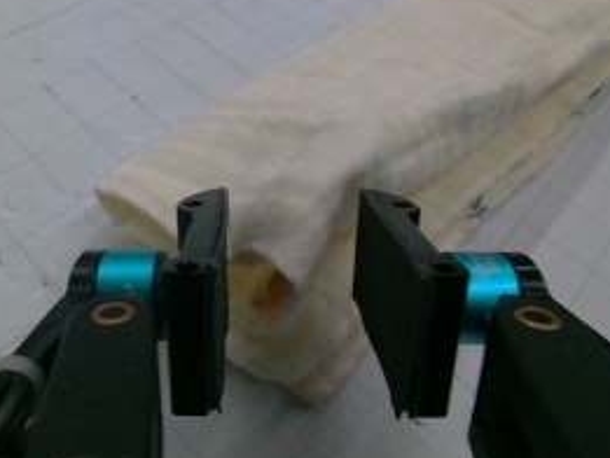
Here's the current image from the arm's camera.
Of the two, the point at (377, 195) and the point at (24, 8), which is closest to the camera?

point at (377, 195)

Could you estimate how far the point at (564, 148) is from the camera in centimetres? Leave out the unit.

19.8

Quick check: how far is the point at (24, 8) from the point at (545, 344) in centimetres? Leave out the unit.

20.6

